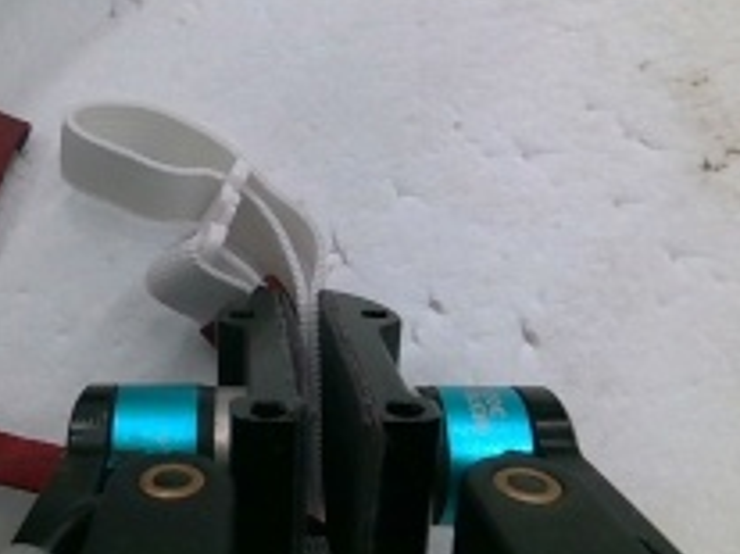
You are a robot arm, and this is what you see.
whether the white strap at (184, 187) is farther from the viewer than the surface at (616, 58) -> No.
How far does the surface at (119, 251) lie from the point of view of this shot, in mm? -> 119 mm.
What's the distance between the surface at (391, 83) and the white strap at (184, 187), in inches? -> 1.9 in.
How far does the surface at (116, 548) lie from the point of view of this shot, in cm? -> 5.7 cm.
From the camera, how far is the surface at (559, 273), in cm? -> 12.6 cm.
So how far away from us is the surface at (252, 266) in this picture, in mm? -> 96 mm.
